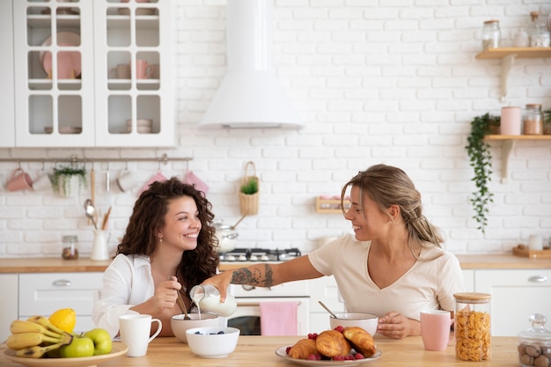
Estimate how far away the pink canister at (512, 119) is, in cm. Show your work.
Edge pixels: (510, 106), (510, 135)
Actual size ≈ 18.3 cm
Size in the image = 135 - 106 = 29 px
Focal length ≈ 680 px
Distance from the camera = focal length * actual size / size in the image = 680 * 18.3 / 29 = 429.1 cm
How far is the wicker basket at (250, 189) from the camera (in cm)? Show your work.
Edge pixels: (249, 160), (249, 216)
Actual size ≈ 36.4 cm
Size in the image = 216 - 160 = 56 px
Distance from the camera = focal length * actual size / size in the image = 680 * 36.4 / 56 = 442.0 cm
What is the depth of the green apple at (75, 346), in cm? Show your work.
Edge pixels: (59, 349), (94, 347)
Actual size ≈ 8.6 cm
Size in the image = sqrt((94 - 59)^2 + (349 - 347)^2) = 35 px
Distance from the camera = focal length * actual size / size in the image = 680 * 8.6 / 35 = 167.1 cm
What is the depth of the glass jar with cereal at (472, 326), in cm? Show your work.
Edge pixels: (472, 292), (473, 361)
Actual size ≈ 18.8 cm
Size in the image = sqrt((473 - 472)^2 + (361 - 292)^2) = 69 px
Distance from the camera = focal length * actual size / size in the image = 680 * 18.8 / 69 = 185.3 cm
